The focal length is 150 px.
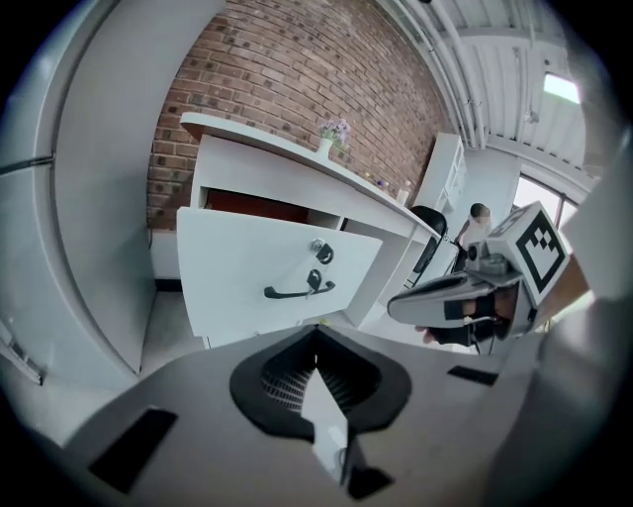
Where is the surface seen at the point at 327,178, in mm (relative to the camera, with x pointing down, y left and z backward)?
(-157, -24, -293)

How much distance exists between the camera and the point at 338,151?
824 millimetres

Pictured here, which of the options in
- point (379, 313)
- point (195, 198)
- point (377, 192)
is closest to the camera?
point (195, 198)

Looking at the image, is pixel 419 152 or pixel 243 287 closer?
pixel 243 287

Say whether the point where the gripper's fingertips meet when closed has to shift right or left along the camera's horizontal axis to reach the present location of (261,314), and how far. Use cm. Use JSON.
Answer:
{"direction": "left", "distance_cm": 8.7}

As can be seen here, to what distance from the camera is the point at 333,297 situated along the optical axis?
27.6cm

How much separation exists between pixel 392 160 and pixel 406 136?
0.309 m

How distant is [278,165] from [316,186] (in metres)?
0.089

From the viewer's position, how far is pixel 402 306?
0.136 m

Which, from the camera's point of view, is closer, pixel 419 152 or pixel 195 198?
pixel 195 198

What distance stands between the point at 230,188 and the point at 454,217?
9.346 feet

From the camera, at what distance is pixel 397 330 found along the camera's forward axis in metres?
1.013

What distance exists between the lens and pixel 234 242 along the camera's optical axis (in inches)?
5.31

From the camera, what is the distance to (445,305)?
10.3 cm

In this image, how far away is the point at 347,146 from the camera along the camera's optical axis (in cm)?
83.4

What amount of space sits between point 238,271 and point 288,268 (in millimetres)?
59

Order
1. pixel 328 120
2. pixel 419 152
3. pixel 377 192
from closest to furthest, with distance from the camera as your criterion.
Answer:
1. pixel 377 192
2. pixel 328 120
3. pixel 419 152

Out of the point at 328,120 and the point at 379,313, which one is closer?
the point at 328,120

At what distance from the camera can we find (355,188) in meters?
0.339

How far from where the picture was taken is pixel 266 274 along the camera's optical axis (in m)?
0.172

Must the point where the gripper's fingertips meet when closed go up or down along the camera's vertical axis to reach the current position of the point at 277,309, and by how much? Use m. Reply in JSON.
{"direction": "down", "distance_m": 0.030}

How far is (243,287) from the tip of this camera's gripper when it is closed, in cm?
10.9

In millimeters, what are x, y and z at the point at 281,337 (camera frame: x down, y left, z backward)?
(54, 23, -88)

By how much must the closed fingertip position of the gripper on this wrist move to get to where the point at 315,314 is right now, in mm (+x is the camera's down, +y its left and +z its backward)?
(62, 11, -163)

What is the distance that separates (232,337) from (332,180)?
0.493 m

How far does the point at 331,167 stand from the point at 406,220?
19.93 inches

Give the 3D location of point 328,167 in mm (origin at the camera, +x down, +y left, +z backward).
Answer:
(-140, -20, -223)
